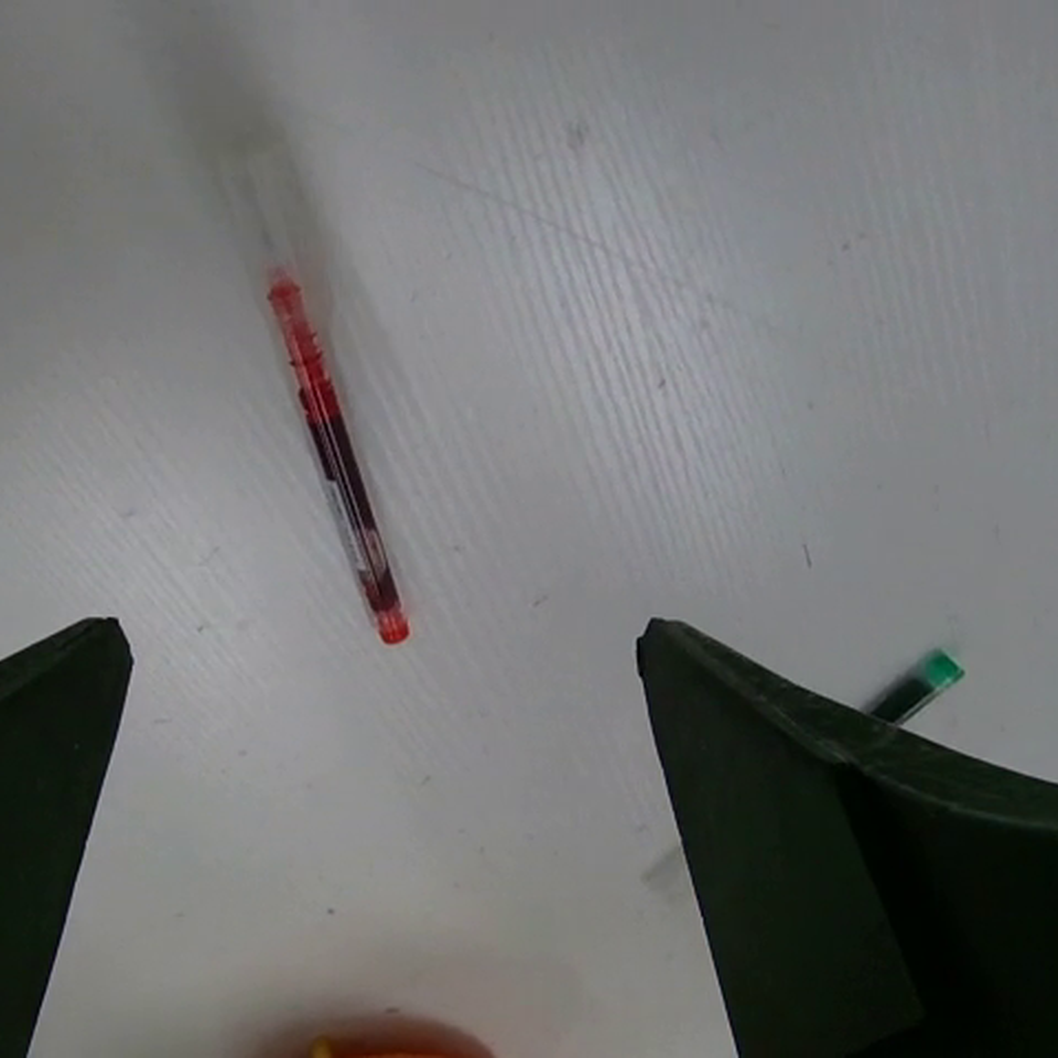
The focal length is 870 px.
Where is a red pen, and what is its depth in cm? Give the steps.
Position in the image: (344, 483)
Endpoints: (258, 159), (391, 644)
Size in pixels = √((391 − 258)² + (644 − 159)²) = 503 px
Real size ≈ 13.8 cm
Depth = focal length × real size / size in pixels = 870 × 13.8 / 503 = 23.9 cm
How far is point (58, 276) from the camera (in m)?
0.21
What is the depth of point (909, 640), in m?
0.30
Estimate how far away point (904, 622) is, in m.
0.29
